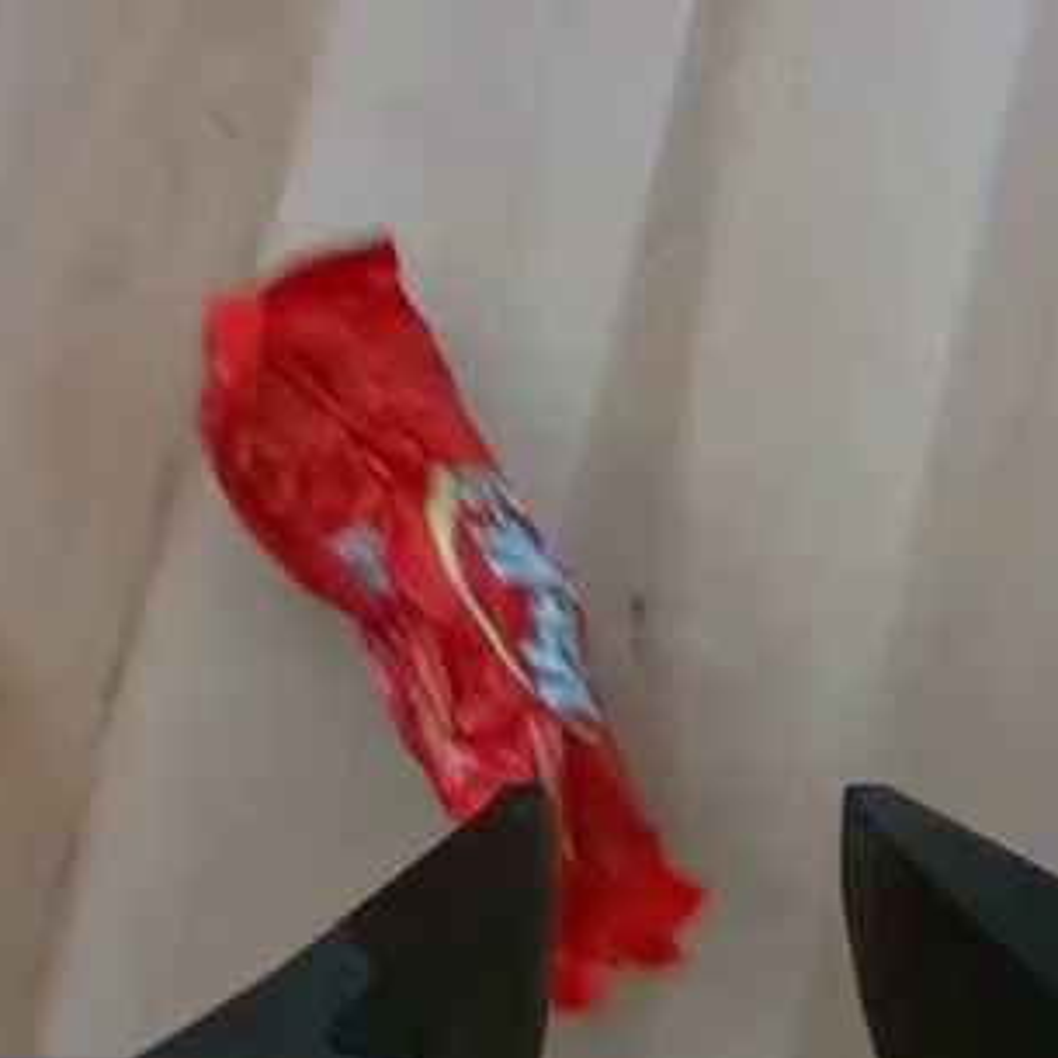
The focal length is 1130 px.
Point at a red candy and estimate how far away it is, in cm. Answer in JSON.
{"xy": [442, 598], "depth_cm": 12.3}
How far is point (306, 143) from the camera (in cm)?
13.7
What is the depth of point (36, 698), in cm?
12.9
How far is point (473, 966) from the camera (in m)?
0.070
